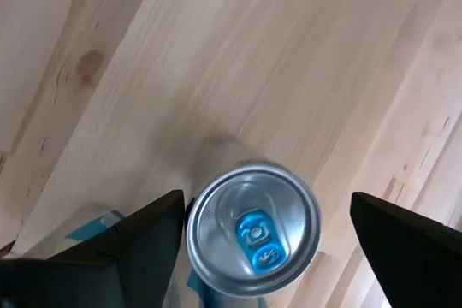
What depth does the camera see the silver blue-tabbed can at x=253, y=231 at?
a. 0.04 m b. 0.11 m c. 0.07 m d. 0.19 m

b. 0.11 m

